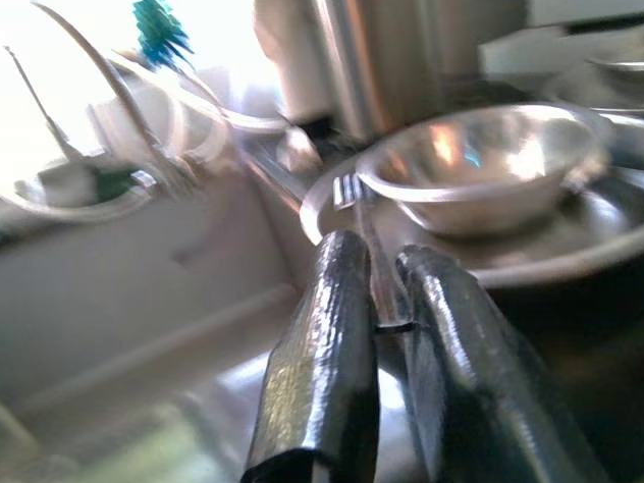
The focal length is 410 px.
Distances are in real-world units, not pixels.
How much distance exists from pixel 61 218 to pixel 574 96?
1.846 ft

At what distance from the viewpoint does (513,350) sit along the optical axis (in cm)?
6.1

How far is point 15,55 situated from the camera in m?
0.460

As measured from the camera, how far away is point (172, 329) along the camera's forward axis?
626 mm

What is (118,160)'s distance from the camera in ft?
1.798

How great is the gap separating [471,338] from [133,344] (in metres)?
0.647

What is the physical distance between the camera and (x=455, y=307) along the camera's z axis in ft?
0.223

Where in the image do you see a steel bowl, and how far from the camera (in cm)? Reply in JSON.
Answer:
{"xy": [486, 166], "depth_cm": 24.3}

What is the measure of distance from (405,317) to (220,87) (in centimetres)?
51.7

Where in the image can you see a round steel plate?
(567,254)

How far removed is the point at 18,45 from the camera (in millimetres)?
466

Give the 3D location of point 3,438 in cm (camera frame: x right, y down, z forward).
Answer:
(-39.0, 24.1, 50.1)

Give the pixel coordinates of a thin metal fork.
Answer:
(352, 192)

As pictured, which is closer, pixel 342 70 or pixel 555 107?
pixel 555 107

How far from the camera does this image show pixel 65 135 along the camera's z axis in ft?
1.670

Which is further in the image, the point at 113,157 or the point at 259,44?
the point at 113,157

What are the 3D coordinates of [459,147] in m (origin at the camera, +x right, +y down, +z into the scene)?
(0.085, -0.059, 0.251)

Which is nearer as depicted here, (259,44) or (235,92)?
(259,44)

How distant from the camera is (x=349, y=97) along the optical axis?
15.95 inches

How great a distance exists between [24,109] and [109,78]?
19.2cm
